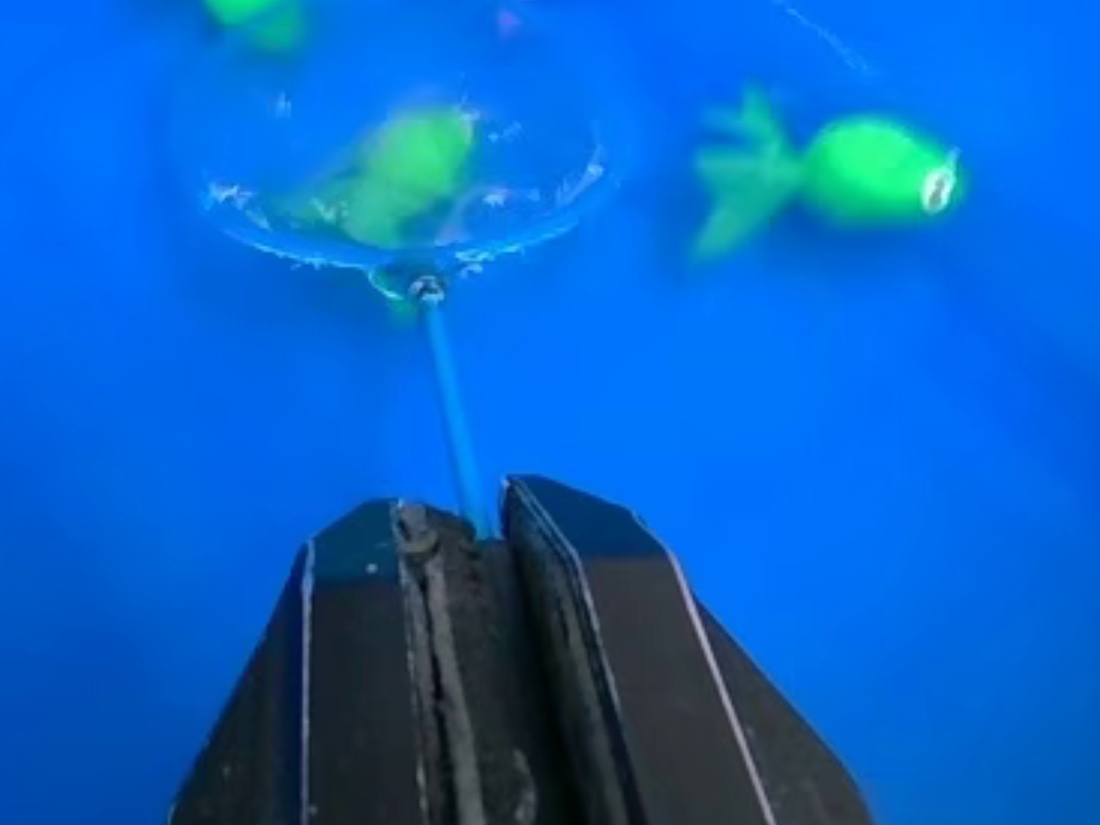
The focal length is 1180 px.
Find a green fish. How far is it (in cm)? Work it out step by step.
Location: (861, 172)
Opposite edges: (703, 176), (931, 141)
Apparent span = sqrt((931 - 703)**2 + (176 - 141)**2) = 231 px
Real span ~ 3.5 cm
Distance from the camera = focal length * real span / apparent span = 1180 * 3.5 / 231 = 17.9 cm
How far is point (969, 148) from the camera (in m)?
0.180
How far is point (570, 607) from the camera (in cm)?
7.1
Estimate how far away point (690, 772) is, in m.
0.060
